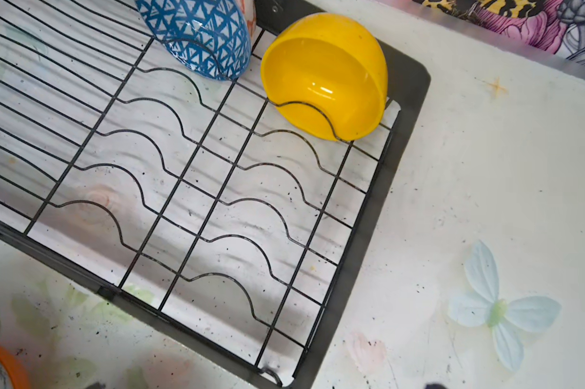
Would a 0.07 m slot accommodate the yellow bowl widthwise?

nope

Could you work out the distance between the yellow bowl at (322, 65) and the dish rack at (11, 95)? Use a full sentence.

The vector from the yellow bowl at (322, 65) to the dish rack at (11, 95) has a length of 0.295 m.

What depth would a depth sensor at the camera report for the dish rack? Use a full sentence.

From the lens, the dish rack is about 0.306 m away.

Tell me the distance between the camera and the yellow bowl. Use a full sentence.

In camera coordinates, the yellow bowl has a depth of 0.286 m.

